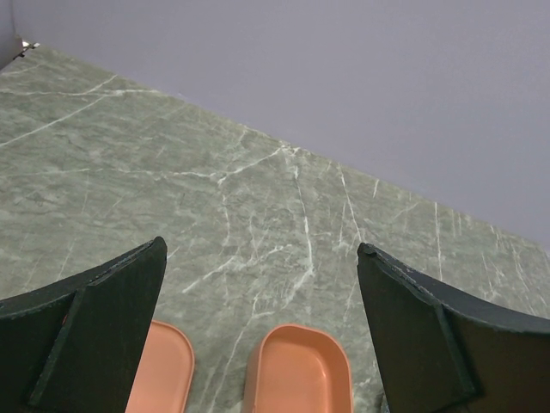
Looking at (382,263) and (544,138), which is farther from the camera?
(544,138)

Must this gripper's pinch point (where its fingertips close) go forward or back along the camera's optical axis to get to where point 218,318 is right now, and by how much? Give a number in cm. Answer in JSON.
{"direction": "forward", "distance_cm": 21.9}

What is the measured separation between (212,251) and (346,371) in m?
0.20

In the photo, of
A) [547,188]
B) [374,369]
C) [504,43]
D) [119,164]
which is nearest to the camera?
[374,369]

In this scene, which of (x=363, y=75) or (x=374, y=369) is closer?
(x=374, y=369)

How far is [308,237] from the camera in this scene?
0.50m

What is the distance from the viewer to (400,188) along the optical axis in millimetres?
688

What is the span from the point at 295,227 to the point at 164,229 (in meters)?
0.19

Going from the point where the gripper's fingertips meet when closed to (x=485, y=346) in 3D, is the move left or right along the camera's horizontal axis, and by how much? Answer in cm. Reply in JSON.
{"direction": "right", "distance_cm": 4.4}

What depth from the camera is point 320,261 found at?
48.0 cm

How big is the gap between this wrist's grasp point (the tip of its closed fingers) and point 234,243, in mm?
293

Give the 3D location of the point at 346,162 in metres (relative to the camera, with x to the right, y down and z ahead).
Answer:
(0.142, -0.091, 0.656)

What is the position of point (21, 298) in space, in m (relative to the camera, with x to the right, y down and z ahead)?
(-0.063, 0.022, 0.083)

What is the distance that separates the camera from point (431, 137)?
60.6 cm

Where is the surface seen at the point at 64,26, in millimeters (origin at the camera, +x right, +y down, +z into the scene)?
(-318, -276, 504)

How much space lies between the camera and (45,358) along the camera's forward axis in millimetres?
72

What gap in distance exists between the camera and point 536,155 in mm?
620

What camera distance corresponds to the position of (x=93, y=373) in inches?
3.58

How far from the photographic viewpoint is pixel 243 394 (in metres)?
0.33

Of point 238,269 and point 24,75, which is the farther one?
point 24,75

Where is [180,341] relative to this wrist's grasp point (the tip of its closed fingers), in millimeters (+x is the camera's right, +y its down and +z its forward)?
(-86, 113, 181)

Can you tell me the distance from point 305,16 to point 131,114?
0.957ft

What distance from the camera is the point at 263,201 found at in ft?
1.66

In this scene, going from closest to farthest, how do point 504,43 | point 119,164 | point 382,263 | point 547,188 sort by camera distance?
point 382,263 < point 119,164 < point 504,43 < point 547,188

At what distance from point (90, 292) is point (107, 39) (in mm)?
550

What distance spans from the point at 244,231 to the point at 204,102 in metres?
0.26

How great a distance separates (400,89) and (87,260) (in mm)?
511
